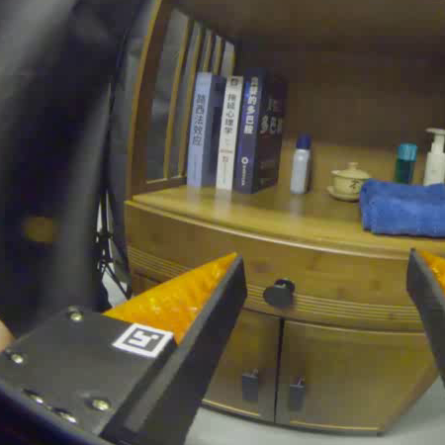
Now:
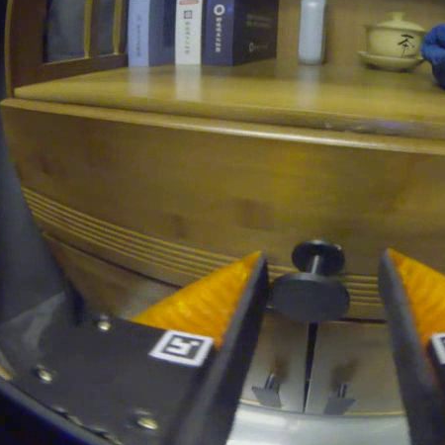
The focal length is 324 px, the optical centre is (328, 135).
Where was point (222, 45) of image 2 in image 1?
[245, 182]
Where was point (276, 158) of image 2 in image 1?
[273, 250]
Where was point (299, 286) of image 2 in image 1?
[276, 292]
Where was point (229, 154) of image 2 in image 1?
[256, 247]
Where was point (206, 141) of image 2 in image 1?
[247, 241]
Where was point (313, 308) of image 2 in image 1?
[280, 301]
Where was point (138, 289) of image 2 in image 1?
hidden
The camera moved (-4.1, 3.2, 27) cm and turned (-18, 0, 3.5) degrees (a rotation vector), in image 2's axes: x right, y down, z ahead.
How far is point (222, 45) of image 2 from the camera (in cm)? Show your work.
In image 1: (245, 182)
Lens distortion: too large to triangulate
Depth ≈ 32.8 cm
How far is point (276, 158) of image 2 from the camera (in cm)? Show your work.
In image 1: (273, 250)
Lens distortion: too large to triangulate
Depth ≈ 14.1 cm
